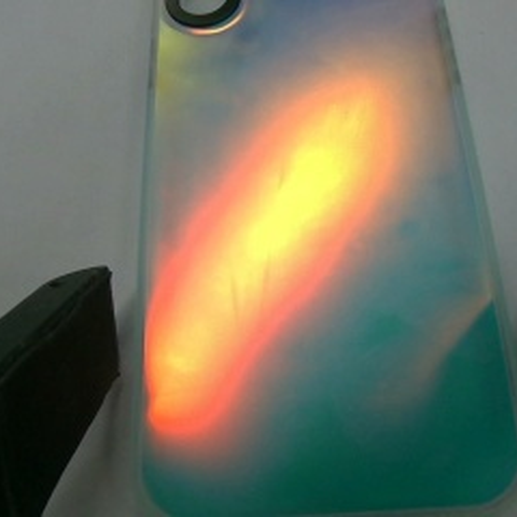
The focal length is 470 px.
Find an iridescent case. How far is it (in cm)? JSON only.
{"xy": [326, 408], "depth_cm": 8.8}
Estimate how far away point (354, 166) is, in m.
0.101
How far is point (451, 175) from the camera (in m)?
0.115
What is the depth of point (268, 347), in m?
0.091
